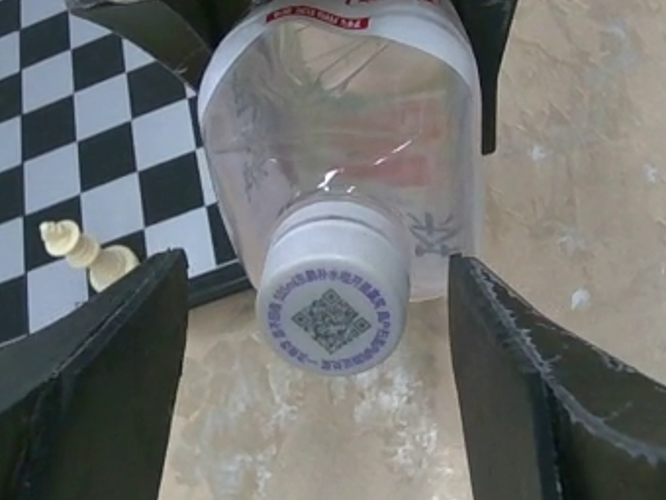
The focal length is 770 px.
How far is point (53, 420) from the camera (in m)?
0.084
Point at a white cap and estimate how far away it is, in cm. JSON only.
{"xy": [332, 299], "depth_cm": 14.3}
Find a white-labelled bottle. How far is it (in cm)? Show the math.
Position in the image: (345, 97)
Endpoints: (218, 199), (480, 116)
Size in pixels = sqrt((480 - 218)^2 + (199 - 116)^2) = 275 px
Real size ≈ 7.0 cm
Depth = focal length * real size / size in pixels = 770 * 7.0 / 275 = 19.6 cm
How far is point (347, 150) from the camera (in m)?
0.183
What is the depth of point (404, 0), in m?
0.191
